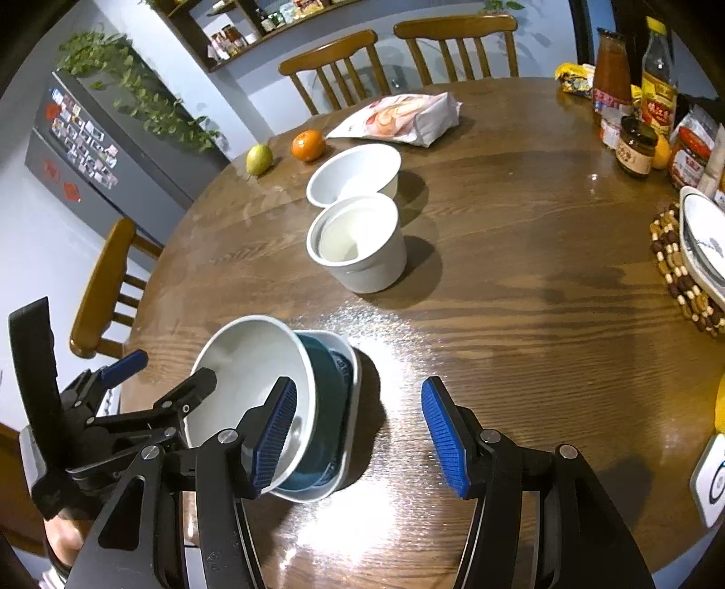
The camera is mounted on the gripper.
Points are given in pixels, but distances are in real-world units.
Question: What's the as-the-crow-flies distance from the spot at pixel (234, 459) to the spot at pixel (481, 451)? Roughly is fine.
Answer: 8 cm

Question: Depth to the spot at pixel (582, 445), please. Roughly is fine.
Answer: 14 cm

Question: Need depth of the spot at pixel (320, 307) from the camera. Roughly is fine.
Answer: 29 cm

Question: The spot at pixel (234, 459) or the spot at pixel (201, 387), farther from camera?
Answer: the spot at pixel (201, 387)

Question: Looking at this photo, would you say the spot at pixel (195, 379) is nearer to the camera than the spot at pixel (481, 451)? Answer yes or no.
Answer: no

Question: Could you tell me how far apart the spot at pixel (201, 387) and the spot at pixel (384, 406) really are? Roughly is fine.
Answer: 14 cm

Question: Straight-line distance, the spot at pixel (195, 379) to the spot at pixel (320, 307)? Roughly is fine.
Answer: 15 cm

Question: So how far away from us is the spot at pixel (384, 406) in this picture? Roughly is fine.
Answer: 22 cm

